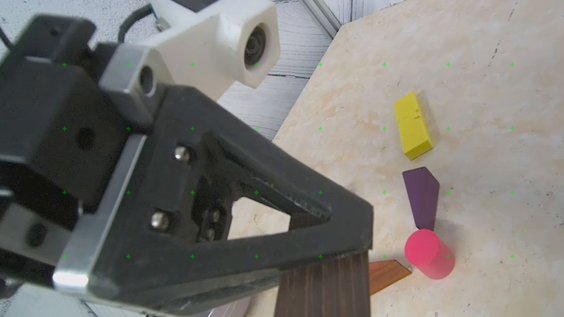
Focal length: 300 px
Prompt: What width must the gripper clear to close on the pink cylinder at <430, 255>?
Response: ~2.8 centimeters

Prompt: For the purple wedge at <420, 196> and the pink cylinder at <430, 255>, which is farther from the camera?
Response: the purple wedge

